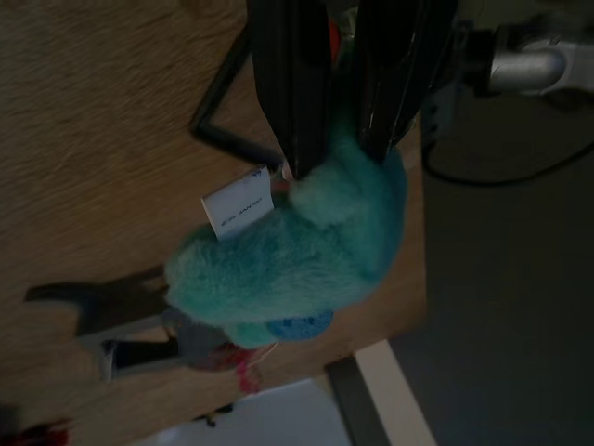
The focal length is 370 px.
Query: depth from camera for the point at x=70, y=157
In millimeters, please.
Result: Looks like 204 mm.
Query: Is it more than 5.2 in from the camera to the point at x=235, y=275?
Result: Nope
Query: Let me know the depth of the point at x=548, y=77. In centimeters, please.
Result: Close to 30.7 cm.
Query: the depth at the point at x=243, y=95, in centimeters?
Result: Close to 20.2 cm.
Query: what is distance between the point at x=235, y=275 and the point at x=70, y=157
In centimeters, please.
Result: Estimated: 16.5 cm.
